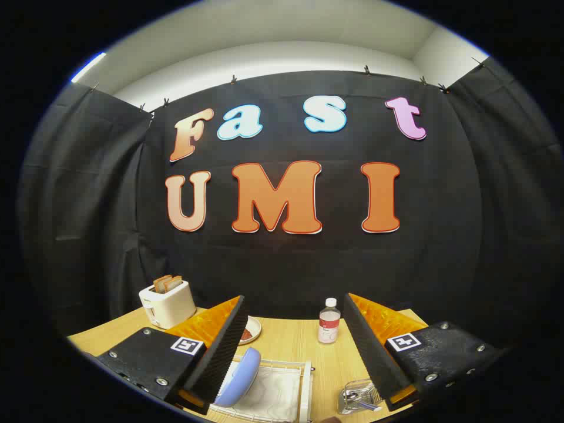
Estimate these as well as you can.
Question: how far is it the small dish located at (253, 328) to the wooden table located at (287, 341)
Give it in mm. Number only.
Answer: 125

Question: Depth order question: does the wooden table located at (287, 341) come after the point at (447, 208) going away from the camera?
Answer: No.

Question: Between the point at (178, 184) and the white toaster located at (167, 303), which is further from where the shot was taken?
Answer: point at (178, 184)

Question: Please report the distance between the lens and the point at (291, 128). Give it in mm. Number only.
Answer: 696

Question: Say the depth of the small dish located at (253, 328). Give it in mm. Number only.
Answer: 512

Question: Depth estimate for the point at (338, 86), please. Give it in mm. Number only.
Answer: 661

